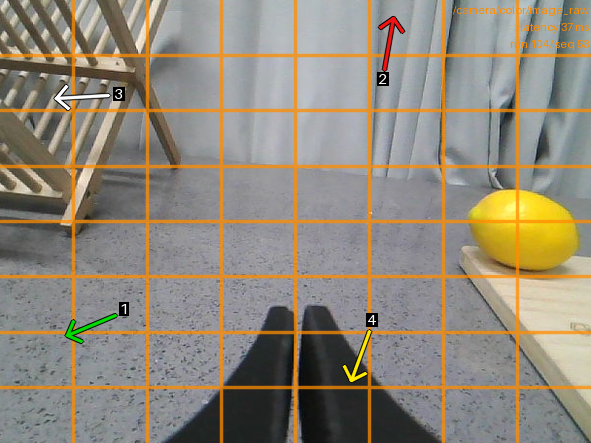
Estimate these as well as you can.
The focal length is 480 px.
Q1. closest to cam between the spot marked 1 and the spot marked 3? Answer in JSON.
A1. {"answer": "spot marked 1"}

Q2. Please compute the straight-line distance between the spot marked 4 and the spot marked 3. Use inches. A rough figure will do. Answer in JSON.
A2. {"answer_in": 21}

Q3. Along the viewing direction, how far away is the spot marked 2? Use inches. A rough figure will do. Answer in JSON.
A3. {"answer_in": 28}

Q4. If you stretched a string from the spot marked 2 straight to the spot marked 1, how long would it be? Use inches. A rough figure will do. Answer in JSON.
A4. {"answer_in": 25}

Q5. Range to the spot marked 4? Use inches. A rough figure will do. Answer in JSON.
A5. {"answer_in": 3}

